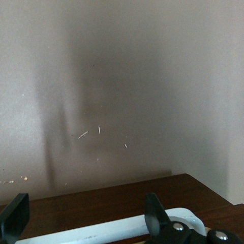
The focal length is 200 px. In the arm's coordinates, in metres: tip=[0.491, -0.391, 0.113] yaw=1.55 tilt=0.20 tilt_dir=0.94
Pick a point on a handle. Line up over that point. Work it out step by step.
Handle: pixel (107, 231)
Spot straight below the gripper: (78, 151)
Offset right in the image ≈ 0.013 m
Offset up in the image ≈ -0.019 m
Image right, in the arm's axes = (cos(yaw), sin(yaw)) = (cos(1.55), sin(1.55)) = (0.021, 1.000)
Image up, in the arm's axes = (-sin(yaw), cos(yaw)) = (-1.000, 0.021)
Move = offset right × image right + offset up × image up = 0.013 × (0.021, 1.000) + (-0.019) × (-1.000, 0.021) = (0.019, 0.013) m
New position = tip + move = (0.491, -0.391) + (0.019, 0.013) = (0.510, -0.378) m
Distance to move = √(0.019² + 0.013²) = 0.023 m
Already lined up (within 0.02 m)? 0.023 ≥ 0.02, so no
